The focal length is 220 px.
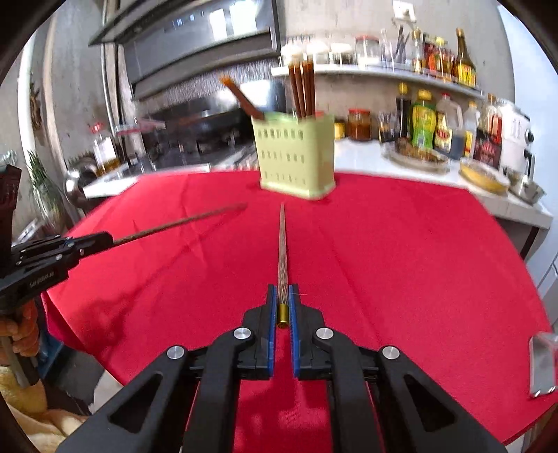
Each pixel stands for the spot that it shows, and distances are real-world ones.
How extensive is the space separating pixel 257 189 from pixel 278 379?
345mm

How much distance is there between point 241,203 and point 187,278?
18.1 cm

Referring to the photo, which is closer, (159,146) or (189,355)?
(189,355)

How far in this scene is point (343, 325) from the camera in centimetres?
17.0

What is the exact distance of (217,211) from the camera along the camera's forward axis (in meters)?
0.35

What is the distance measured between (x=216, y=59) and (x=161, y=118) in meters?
0.49

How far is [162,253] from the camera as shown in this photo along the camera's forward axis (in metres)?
0.28

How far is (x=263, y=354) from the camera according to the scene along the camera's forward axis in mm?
70

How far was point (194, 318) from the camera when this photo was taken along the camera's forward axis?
7.41 inches

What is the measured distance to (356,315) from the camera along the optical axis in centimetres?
17.7

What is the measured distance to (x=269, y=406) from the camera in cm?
12.1

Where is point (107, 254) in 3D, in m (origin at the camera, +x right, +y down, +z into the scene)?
(-0.307, 0.028, 0.286)

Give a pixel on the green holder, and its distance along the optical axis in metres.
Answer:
(296, 157), 0.341 metres

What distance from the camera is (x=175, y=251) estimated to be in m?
0.28

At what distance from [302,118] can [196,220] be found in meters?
0.23

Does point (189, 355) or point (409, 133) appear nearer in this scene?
point (189, 355)

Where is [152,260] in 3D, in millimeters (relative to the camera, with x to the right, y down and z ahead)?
(-182, 31, 264)

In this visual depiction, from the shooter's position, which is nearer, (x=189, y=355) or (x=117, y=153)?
(x=189, y=355)
